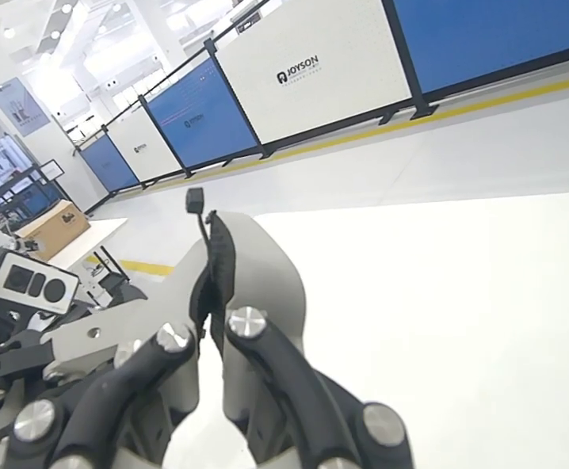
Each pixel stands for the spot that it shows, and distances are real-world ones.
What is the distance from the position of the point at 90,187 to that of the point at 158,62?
232.0 cm

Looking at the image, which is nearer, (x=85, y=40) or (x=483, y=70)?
(x=483, y=70)

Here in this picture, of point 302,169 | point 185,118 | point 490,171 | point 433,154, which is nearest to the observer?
point 490,171

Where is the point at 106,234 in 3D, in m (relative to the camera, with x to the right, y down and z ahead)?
(-0.756, -0.002, 1.416)

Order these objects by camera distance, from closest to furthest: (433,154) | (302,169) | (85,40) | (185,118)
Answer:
1. (433,154)
2. (302,169)
3. (185,118)
4. (85,40)

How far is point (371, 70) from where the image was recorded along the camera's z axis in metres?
2.445

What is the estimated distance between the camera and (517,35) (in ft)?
6.707

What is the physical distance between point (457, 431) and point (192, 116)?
3.419m

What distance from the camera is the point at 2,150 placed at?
3945mm

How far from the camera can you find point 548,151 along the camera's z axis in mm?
1626

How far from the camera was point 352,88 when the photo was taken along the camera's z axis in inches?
101.09

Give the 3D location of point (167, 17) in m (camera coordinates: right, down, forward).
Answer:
(-1.768, -3.283, 5.230)

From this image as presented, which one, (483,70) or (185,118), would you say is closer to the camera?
(483,70)

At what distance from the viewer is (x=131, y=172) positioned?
421.0 centimetres

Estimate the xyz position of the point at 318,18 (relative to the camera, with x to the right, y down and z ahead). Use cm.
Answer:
(19.1, -135.2, 236.4)

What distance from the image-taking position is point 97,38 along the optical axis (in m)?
5.181

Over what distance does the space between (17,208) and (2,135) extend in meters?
1.876

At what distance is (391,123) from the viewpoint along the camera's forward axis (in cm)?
252.4

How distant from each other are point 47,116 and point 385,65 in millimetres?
4237

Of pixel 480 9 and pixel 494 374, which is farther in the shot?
pixel 480 9

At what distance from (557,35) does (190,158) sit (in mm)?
2802

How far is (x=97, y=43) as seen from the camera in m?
5.189

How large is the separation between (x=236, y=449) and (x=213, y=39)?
305.5 centimetres
